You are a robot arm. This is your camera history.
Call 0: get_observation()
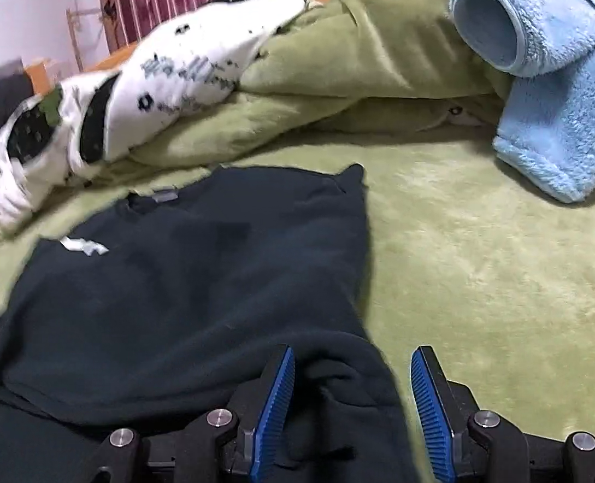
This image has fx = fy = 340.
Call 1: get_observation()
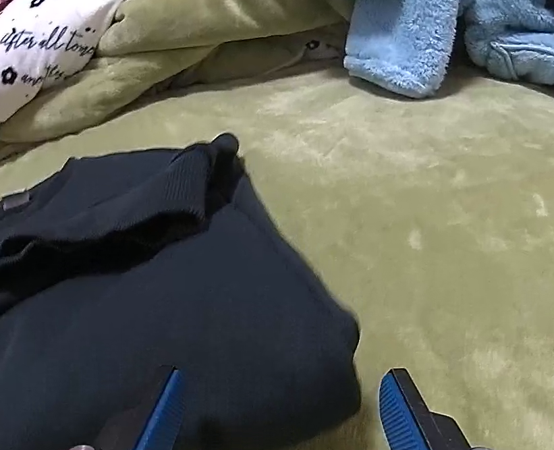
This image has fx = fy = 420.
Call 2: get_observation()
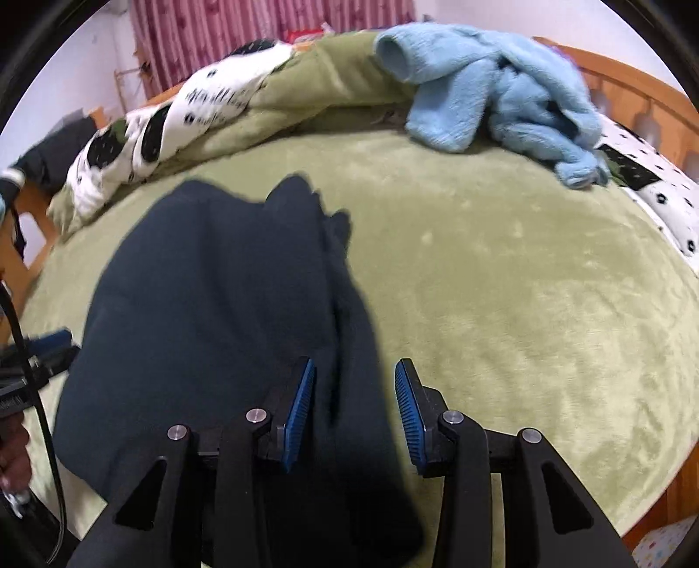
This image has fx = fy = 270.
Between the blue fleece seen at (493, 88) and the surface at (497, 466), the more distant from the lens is the blue fleece seen at (493, 88).
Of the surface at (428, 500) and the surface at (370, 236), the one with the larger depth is the surface at (370, 236).
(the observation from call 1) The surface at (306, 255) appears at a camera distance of 10.5in.
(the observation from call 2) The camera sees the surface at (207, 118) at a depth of 17.4in.
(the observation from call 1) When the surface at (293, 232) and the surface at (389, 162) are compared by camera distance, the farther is the surface at (389, 162).
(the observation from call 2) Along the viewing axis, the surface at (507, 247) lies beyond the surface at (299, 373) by 4.9in.
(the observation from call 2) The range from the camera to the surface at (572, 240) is 9.1in.
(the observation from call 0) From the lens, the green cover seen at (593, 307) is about 6.7in away.
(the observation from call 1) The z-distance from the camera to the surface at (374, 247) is 10.3in.
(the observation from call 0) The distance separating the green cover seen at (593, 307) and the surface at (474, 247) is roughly 4.4in.
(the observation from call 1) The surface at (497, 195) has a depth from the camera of 11.1in.
